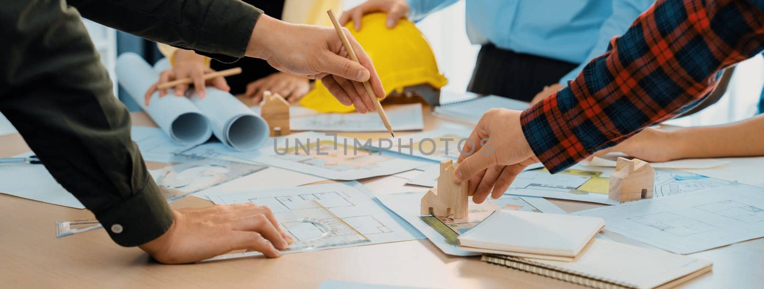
Q1. Is the rolled blueprint at pixel x=227, y=116 more than 0.1 meters in width? Reply YES or NO.
A1. NO

Q2. How far off is the yellow hard hat from whoever took this picture? Tell me briefly.
A2. Looks like 1.8 meters.

Q3. How far into the scene is the rolled blueprint at pixel x=227, y=116, counting from the camera? Answer in a sentence.
A3. That's 1.5 meters.

